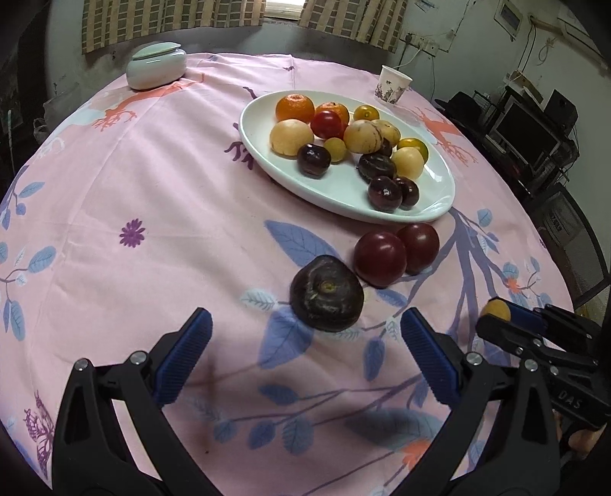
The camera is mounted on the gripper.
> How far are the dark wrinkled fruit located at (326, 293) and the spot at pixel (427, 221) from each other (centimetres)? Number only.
11.1
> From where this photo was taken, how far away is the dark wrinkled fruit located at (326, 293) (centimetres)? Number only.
13.6
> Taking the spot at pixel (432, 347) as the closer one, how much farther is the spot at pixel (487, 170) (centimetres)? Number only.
27.4
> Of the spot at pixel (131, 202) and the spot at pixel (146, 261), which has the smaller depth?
spot at pixel (146, 261)
